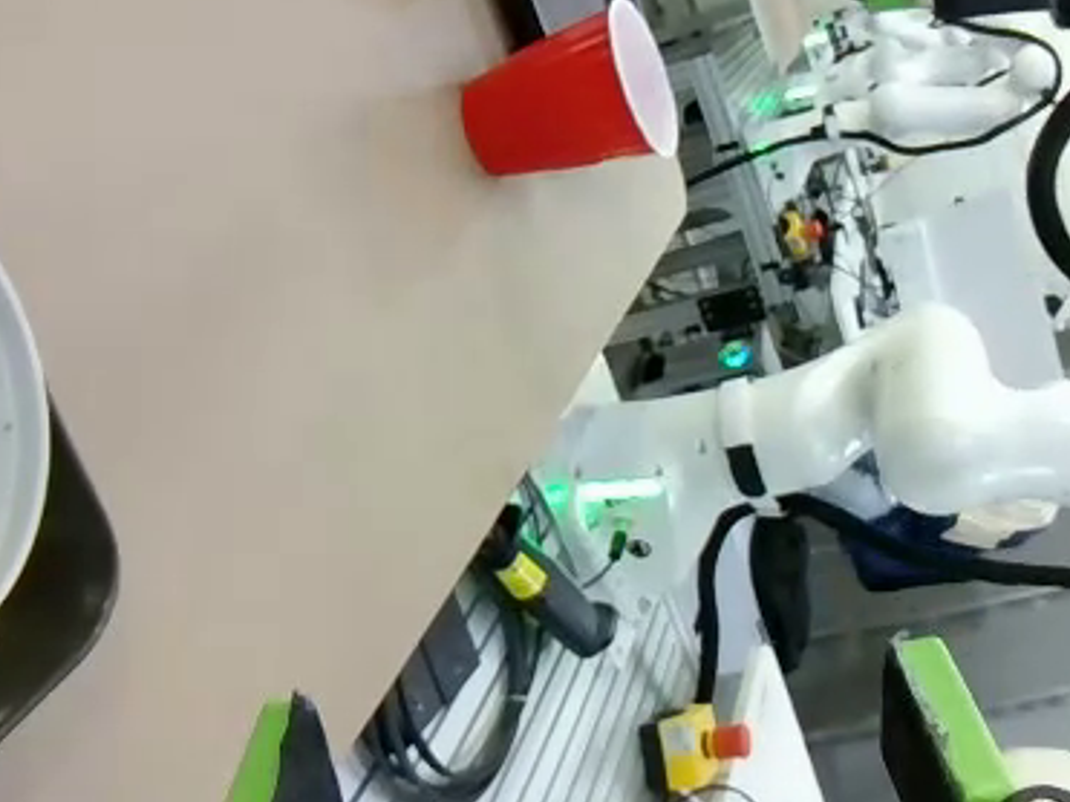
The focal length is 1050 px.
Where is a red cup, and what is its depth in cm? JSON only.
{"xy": [586, 96], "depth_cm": 57.8}
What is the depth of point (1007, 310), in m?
2.181
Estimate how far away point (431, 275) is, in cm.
53.7
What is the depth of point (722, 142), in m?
2.168
